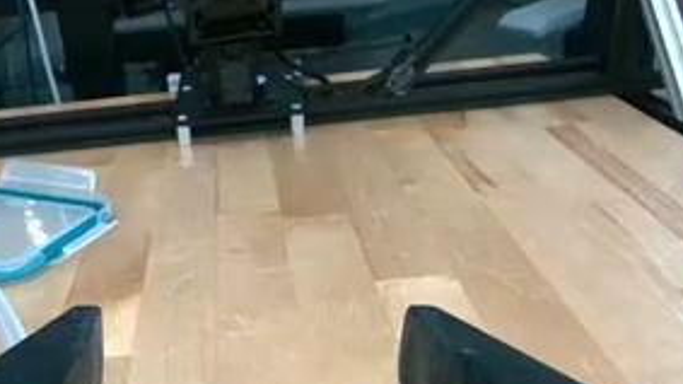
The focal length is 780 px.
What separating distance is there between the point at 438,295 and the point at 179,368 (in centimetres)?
15.4

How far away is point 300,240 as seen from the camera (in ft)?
1.75

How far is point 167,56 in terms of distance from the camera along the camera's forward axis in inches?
41.47

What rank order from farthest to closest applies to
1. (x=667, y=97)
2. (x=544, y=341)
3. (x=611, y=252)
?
(x=667, y=97) → (x=611, y=252) → (x=544, y=341)

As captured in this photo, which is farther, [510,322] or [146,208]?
[146,208]

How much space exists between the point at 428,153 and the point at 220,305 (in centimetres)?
27.9

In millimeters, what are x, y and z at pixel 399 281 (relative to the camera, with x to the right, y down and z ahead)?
(32, 53, 480)

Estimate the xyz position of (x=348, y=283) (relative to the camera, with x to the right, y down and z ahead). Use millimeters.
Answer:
(2, 55, 478)

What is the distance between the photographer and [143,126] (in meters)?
0.74

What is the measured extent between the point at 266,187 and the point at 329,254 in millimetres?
128

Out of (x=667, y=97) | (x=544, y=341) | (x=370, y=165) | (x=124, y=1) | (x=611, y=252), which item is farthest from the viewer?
(x=667, y=97)

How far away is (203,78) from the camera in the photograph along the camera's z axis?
2.420 ft

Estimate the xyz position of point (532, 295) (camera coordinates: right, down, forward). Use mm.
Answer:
(102, 58, 461)

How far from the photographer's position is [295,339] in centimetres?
42.3

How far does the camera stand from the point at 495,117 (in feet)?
2.48

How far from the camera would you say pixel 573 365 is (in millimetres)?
400

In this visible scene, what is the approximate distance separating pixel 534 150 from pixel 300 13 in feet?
1.53

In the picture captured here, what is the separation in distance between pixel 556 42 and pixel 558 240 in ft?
1.24

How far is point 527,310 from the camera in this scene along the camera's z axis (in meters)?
0.45

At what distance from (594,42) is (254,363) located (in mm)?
548

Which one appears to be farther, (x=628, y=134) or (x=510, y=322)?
(x=628, y=134)

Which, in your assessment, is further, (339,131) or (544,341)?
(339,131)

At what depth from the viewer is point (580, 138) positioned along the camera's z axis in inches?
27.47
